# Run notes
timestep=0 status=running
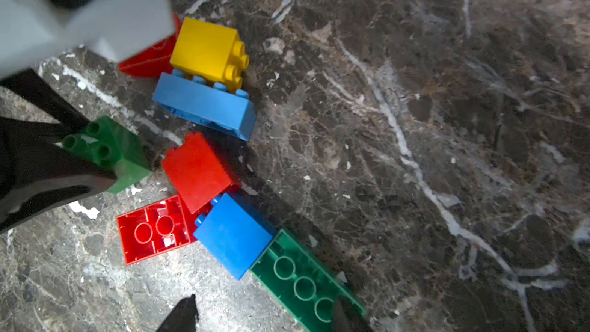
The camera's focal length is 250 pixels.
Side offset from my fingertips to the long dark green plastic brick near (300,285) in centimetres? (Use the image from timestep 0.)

2.5 centimeters right

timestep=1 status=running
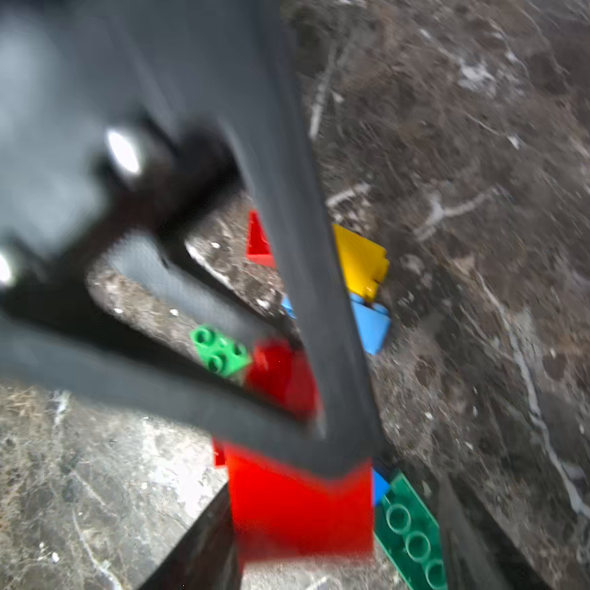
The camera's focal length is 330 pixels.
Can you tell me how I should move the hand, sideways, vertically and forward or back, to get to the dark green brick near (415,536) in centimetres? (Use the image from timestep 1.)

4.2 centimeters right / 10.2 centimeters down / 4.8 centimeters forward

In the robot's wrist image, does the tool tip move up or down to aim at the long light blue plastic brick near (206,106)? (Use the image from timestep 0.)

Up

